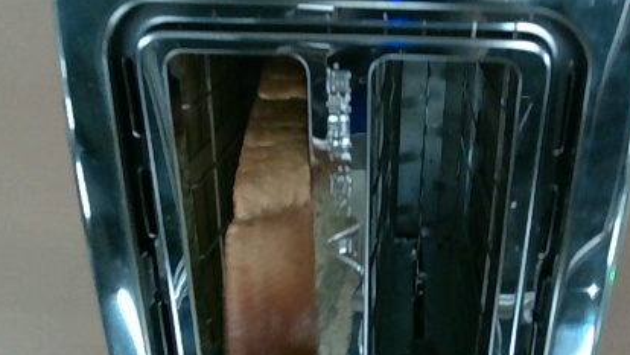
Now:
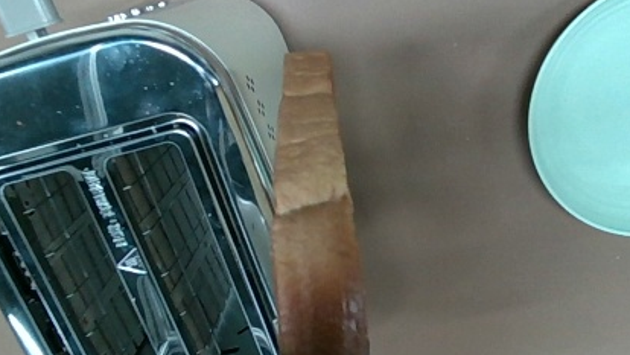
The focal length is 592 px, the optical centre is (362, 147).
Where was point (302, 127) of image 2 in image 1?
moved
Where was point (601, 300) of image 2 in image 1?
out of view
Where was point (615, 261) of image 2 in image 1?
out of view
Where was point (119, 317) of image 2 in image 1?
hidden
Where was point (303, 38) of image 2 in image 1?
out of view
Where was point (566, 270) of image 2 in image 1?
out of view
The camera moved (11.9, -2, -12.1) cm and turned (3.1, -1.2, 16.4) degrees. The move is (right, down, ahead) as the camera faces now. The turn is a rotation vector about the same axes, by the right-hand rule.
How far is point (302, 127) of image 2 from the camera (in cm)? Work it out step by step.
In image 1: it moved, so can't triangulate
Estimated depth: about 15.7 cm
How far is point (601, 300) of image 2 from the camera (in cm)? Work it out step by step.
In image 1: out of view, so can't triangulate
Estimated depth: about 50.4 cm
